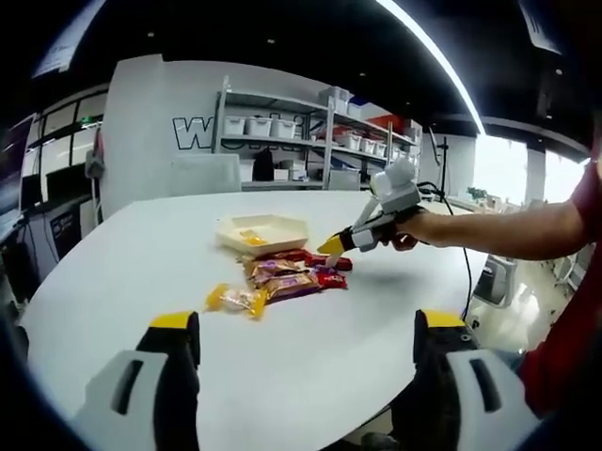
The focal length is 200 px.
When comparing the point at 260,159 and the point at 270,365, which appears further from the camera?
the point at 260,159

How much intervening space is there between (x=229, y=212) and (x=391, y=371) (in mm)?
670

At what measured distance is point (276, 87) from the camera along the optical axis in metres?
2.50

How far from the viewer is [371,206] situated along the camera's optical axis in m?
0.31

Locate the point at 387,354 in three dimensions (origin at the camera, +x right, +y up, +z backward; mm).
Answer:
(87, -135, -163)

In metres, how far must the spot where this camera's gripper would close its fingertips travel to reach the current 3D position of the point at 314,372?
0.09

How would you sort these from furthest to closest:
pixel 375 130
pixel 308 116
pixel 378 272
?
1. pixel 375 130
2. pixel 308 116
3. pixel 378 272

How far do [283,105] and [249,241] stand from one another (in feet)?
8.74

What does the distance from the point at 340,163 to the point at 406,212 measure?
10.340ft

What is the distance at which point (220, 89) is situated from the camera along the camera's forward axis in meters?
2.11

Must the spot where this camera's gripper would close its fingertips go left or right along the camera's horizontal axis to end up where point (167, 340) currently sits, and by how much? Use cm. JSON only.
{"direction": "left", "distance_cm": 6.0}

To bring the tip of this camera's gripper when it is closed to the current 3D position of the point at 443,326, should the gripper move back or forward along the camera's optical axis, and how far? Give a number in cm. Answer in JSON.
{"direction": "back", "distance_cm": 5.1}

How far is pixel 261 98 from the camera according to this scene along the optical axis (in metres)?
2.06

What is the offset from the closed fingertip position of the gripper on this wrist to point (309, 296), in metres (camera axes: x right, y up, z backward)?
(0.010, -0.048, -0.140)

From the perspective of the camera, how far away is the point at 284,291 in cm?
25.4

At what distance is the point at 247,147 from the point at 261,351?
2.83m

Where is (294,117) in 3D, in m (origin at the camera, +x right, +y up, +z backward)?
(-0.154, 1.720, -2.823)

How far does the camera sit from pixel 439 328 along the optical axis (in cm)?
7.3

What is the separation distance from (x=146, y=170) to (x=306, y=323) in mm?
2749

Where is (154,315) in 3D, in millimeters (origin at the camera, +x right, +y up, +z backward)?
(-187, -112, -176)

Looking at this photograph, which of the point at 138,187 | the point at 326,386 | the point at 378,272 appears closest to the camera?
the point at 326,386

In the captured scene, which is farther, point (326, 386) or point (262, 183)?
point (262, 183)

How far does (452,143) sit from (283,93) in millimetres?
4484

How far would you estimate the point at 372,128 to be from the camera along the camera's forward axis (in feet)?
10.23

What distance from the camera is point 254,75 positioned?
7.430 ft

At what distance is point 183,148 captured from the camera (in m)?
2.13
